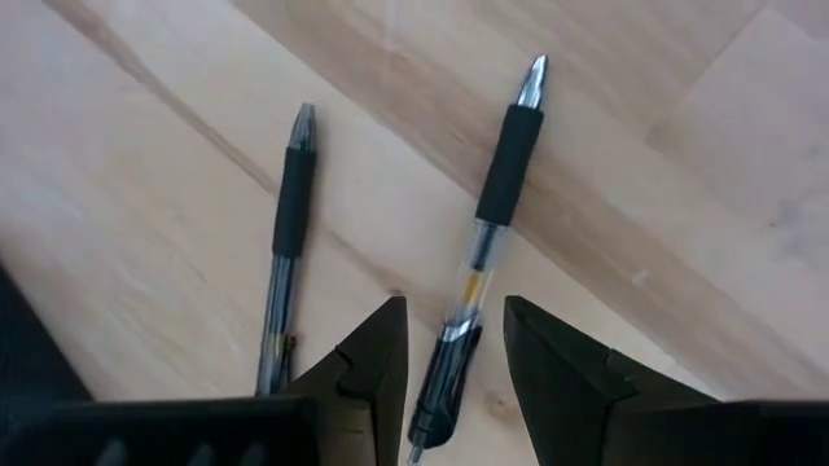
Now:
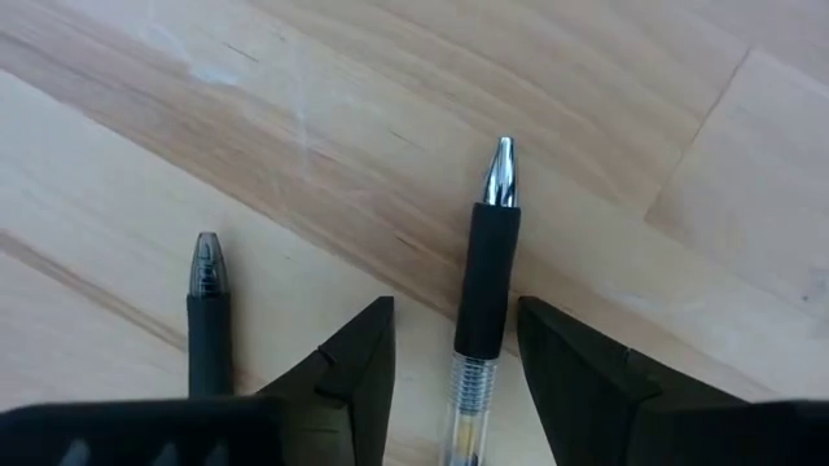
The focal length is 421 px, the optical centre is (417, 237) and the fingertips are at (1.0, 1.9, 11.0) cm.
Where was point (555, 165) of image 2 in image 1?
[577, 84]
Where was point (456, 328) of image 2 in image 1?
[478, 203]
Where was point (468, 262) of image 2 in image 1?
[496, 154]
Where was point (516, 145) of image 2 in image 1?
[549, 63]
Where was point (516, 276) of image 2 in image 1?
[533, 170]
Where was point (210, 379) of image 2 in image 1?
[292, 222]
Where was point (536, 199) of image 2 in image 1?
[559, 112]
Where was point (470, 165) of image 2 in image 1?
[511, 77]
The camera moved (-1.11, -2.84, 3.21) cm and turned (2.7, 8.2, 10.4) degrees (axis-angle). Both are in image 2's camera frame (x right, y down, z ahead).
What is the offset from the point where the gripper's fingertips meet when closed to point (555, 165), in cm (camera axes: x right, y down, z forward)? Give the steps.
Match in image 1: (577, 84)
Lens distortion: small
Without the rotation = (577, 84) rotated by (-2.7, -8.2, -10.4) degrees = (483, 92)
Shift in y = 92 − 165 = -73 px
Pixels from centre = 92 − 237 = -145 px
Depth = (focal length × move down − pixels from centre × move ahead) / shift = (421 × (-2.84) − (-145) × 3.21) / (-73) = (-1195.64 − (-465.45)) / (-73) = -730.19 / (-73) = 10.0 cm
Right of the camera = (x − centre x) × depth / focal length = (555 − 417) × 10.0 / 421 = 3.3 cm
Down from the camera = (y − centre y) × depth / focal length = (165 − 237) × 10.0 / 421 = -1.7 cm
Offset = (right, down, depth) − fingertips = (3.3, -1.7, 10.0) − (1.0, 1.9, 11.0) = (2.3, -3.6, -1.0) cm
Between the fingers? no
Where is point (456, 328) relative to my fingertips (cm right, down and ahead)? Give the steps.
Match in image 1: (478, 203)
Lens distortion: small
Without the rotation = (478, 203) rotated by (-2.7, -8.2, -10.4) degrees = (412, 218)
Shift in y = 218 − 328 = -110 px
Pixels from centre = 218 − 237 = -19 px
Depth = (focal length × move down − pixels from centre × move ahead) / shift = (421 × (-2.84) − (-19) × 3.21) / (-110) = (-1195.64 − (-60.99)) / (-110) = -1134.65 / (-110) = 10.3 cm
Right of the camera = (x − centre x) × depth / focal length = (456 − 417) × 10.3 / 421 = 1.0 cm
Down from the camera = (y − centre y) × depth / focal length = (328 − 237) × 10.3 / 421 = 2.2 cm
Offset = (right, down, depth) − fingertips = (1.0, 2.2, 10.3) − (1.0, 1.9, 11.0) = (0.0, 0.3, -0.7) cm
Between the fingers? yes
